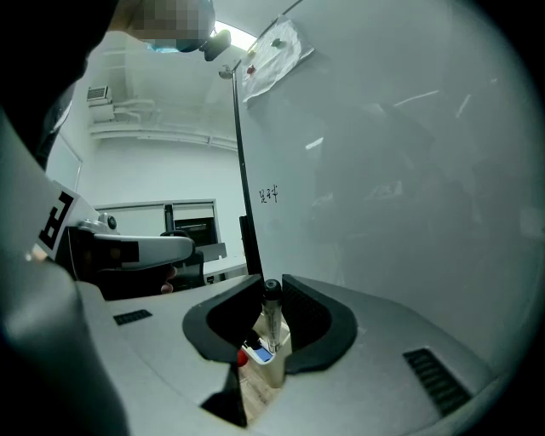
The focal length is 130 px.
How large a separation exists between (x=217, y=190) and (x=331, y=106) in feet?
7.607

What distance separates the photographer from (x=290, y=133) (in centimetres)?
17.6

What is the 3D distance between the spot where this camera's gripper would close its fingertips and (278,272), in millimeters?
127

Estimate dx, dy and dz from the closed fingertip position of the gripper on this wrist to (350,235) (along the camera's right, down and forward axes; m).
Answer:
(0.094, -0.031, 0.025)

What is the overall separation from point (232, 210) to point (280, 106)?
7.317ft

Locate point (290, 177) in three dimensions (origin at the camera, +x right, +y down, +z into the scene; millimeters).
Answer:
(26, -57, 186)

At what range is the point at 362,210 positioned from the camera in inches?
4.73

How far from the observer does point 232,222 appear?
2251 millimetres

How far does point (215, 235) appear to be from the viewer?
2.133 metres

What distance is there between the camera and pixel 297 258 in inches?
7.42

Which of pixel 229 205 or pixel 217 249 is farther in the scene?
pixel 229 205

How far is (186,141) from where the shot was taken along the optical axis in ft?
5.672

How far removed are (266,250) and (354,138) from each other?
222mm

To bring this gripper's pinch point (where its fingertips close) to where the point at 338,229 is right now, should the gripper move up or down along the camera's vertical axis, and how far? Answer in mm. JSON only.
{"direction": "up", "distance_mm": 37}

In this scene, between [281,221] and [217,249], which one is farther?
[217,249]

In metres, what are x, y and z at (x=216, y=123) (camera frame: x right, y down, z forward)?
(-1.135, -1.853, 2.150)

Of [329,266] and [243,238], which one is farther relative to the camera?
[243,238]

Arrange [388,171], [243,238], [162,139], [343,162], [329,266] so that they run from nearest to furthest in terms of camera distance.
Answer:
[388,171]
[343,162]
[329,266]
[243,238]
[162,139]

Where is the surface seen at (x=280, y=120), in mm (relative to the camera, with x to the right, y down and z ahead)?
(13, -160, 187)

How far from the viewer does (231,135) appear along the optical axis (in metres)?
2.068

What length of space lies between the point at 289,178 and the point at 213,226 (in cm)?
223.6

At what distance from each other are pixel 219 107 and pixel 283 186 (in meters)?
2.721

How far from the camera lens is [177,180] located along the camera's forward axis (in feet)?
5.807

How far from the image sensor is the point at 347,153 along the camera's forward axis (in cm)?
12.4

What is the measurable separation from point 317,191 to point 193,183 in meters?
2.304

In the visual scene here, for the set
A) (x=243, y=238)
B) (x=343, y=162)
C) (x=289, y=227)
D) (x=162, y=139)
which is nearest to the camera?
(x=343, y=162)

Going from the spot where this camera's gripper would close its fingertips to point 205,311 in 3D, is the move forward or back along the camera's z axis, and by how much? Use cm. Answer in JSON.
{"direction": "back", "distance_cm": 5.7}
